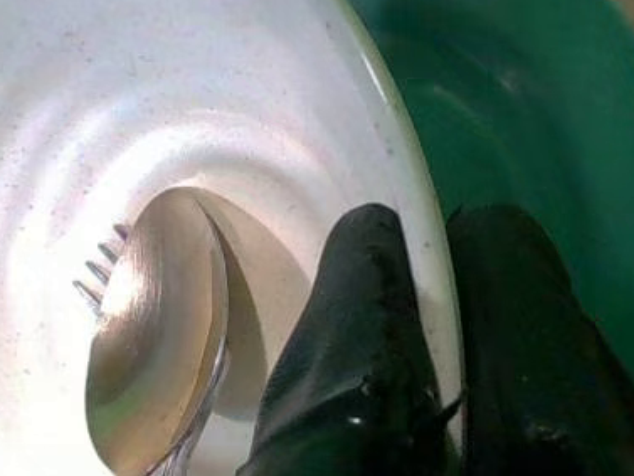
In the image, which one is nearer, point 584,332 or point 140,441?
point 584,332

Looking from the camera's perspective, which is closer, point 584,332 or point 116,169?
point 584,332

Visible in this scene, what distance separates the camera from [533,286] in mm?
70

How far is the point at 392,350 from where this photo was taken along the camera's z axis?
65 millimetres

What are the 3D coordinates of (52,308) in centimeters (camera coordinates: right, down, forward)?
(-6.6, 1.7, 18.1)

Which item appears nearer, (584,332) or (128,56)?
(584,332)

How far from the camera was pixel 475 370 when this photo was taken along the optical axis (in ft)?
0.218

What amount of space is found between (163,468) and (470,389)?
9.8 cm

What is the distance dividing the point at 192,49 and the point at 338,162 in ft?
0.143

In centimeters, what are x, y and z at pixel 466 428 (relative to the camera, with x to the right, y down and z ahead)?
(1.5, 1.9, 6.7)

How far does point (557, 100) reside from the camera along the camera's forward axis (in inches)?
6.15

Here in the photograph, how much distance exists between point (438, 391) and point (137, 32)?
11.0 cm

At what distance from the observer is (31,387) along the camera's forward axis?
0.180 meters

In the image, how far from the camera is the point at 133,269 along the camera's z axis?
0.512 ft

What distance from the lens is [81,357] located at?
17.8 centimetres

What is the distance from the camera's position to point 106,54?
0.503 ft

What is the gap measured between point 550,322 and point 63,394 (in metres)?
0.143

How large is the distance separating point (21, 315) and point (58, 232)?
2.3 cm

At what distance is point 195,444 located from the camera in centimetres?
14.7

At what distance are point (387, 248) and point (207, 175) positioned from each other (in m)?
0.086

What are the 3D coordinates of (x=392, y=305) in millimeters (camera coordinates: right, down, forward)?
(8, 7, 69)
